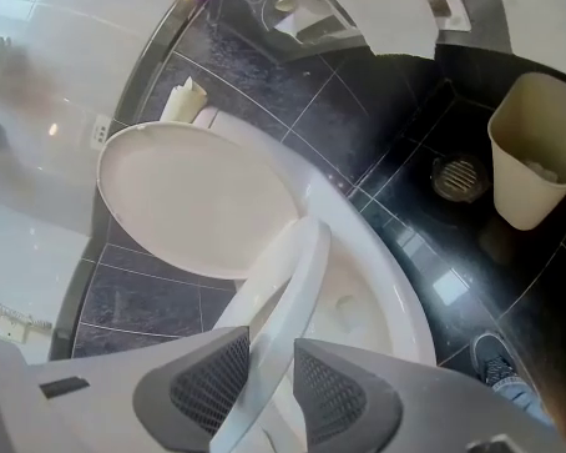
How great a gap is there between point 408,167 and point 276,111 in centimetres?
54.4

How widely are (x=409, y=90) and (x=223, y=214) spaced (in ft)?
2.754

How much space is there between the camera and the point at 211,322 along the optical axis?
25.31 inches

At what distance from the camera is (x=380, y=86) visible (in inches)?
22.12

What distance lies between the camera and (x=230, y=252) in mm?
468

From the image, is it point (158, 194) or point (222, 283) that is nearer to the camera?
point (158, 194)

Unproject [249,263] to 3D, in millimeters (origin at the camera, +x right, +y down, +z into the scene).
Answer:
(-88, 100, 491)

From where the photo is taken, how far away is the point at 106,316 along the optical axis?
398 mm

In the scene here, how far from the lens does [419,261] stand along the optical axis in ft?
1.792

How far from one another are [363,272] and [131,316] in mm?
670

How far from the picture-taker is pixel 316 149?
0.654m

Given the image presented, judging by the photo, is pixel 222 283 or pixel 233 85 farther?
pixel 222 283

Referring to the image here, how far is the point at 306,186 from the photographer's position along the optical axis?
0.464 metres

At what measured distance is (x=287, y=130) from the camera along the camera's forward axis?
1.896ft

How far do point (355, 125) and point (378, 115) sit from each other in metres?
0.111

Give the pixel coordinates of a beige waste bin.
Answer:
[545, 145]

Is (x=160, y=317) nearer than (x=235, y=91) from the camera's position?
No

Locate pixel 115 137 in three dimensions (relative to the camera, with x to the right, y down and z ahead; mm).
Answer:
(-320, -178, 272)
